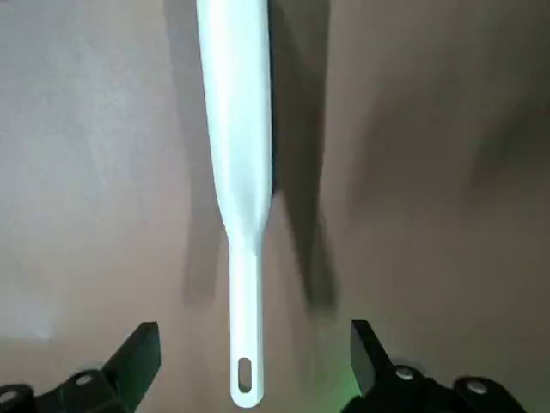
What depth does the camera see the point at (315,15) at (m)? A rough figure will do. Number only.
0.22
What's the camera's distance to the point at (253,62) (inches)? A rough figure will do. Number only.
7
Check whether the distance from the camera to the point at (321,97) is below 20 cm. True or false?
false
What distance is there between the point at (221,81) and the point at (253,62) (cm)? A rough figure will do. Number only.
2
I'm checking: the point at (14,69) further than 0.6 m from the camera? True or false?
false
